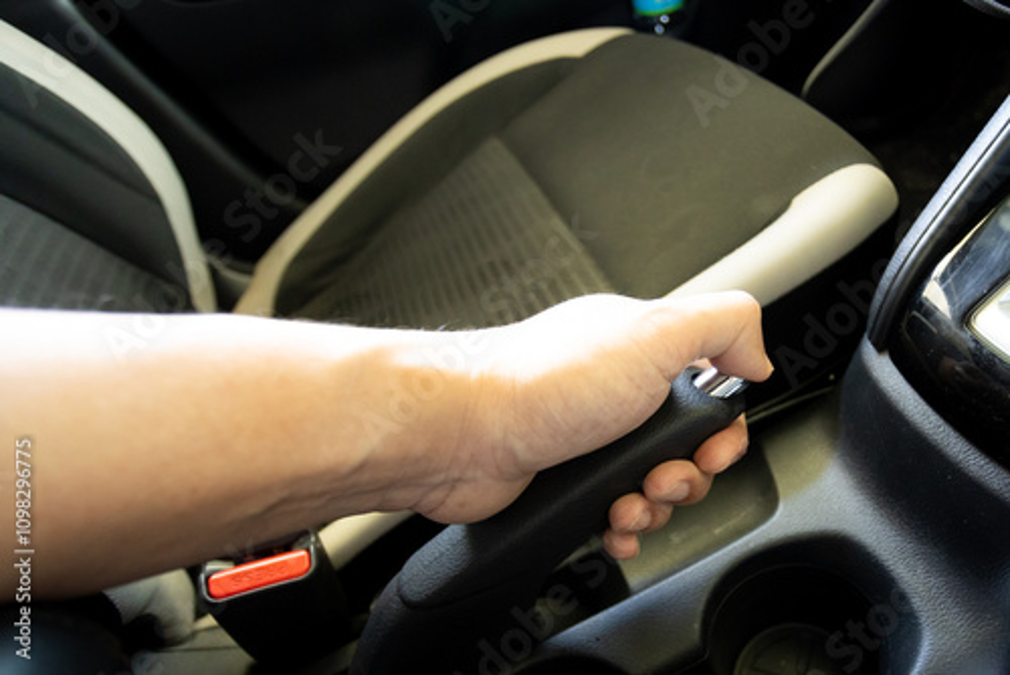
In this picture, how far from the camera is the red release button, in inches? Round it. Answer in a sentence.
=> The depth is 14 inches.
Planning a pinch grasp: is the seat belt buckle narrower than the 3.2 inches finger gap? (Y/N)
=> Y
